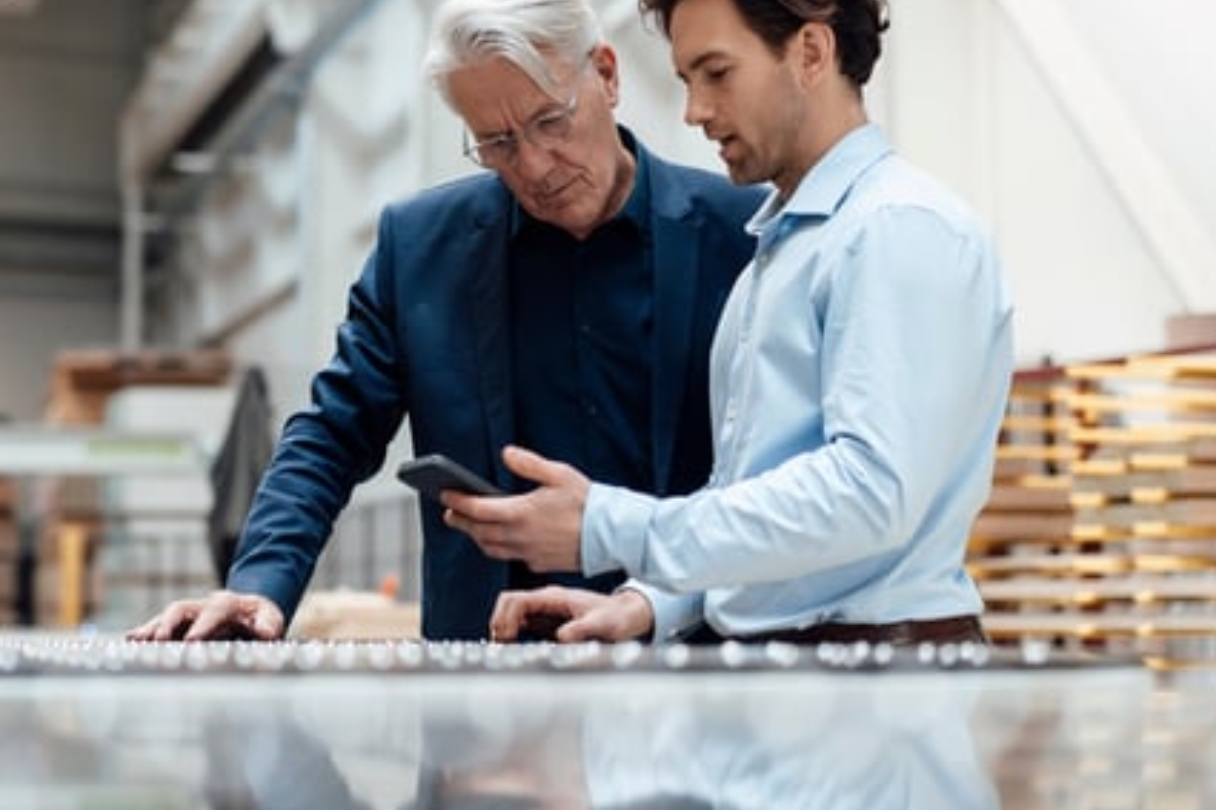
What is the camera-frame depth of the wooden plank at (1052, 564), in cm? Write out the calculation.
Opposite edges: (971, 565), (1129, 565)
Real size across the line of sight ≈ 36.5 cm
Apparent size = 1129 - 971 = 158 px
Focal length ≈ 1990 px
Distance from the camera = focal length * real size / apparent size = 1990 * 36.5 / 158 = 459.7 cm
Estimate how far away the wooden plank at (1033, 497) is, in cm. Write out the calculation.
Opposite edges: (985, 503), (1071, 503)
Real size across the line of sight ≈ 20.2 cm
Apparent size = 1071 - 985 = 86 px
Distance from the camera = focal length * real size / apparent size = 1990 * 20.2 / 86 = 467.4 cm
